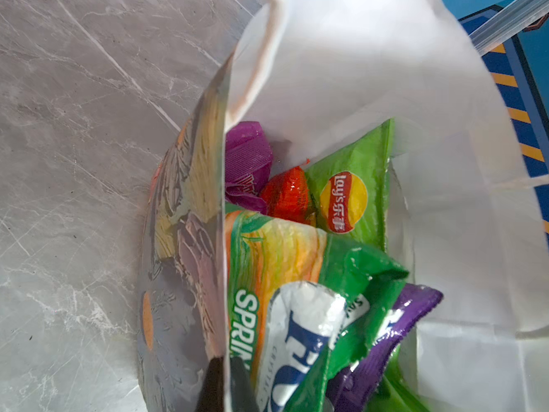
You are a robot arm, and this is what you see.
### What's the depth of pixel (400, 325) in this frame? A rough figure will do.
I'd estimate 0.15 meters.

### Need depth of pixel (119, 328) from the camera. A rough figure will do.
I'd say 0.27 meters.

### I'd like to know the distance between pixel (122, 145) and pixel (400, 325). A rough figure will do.
approx 0.33 meters

### Give me the range from the camera to pixel (410, 10). A rough figure will do.
The camera is 0.15 meters from pixel (410, 10).

### Who is nearer to the camera, pixel (102, 63) or pixel (1, 174)?
Closer: pixel (1, 174)

